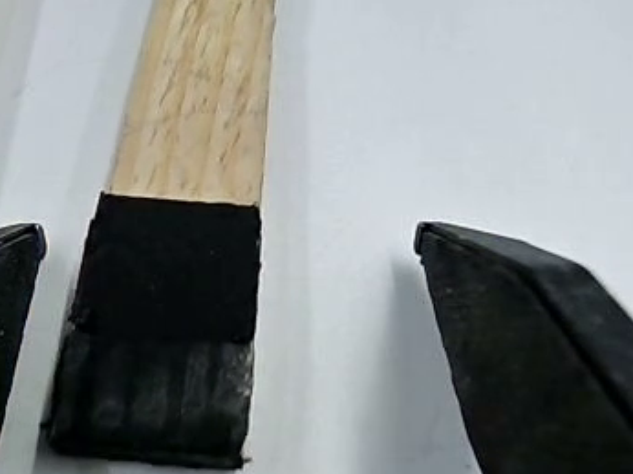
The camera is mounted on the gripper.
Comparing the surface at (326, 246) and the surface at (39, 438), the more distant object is the surface at (326, 246).
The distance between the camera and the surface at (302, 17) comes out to 0.14 m.
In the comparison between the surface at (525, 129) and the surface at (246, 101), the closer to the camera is the surface at (246, 101).
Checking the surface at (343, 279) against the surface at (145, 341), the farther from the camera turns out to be the surface at (343, 279).
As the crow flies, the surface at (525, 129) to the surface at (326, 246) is 0.06 m.
